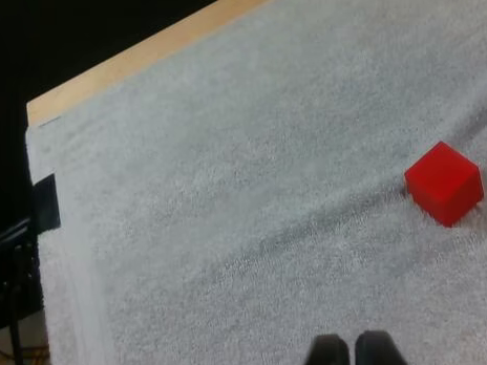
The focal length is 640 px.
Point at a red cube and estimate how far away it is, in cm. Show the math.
Pixel: (445, 180)
Opposite edges: (422, 157), (470, 210)
Size in pixels = sqrt((470 - 422)**2 + (210 - 157)**2) = 72 px
Physical size ~ 5.2 cm
Depth = focal length * physical size / size in pixels = 640 * 5.2 / 72 = 46.2 cm
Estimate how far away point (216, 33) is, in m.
0.69
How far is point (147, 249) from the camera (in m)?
0.56
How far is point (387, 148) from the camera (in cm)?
53.3
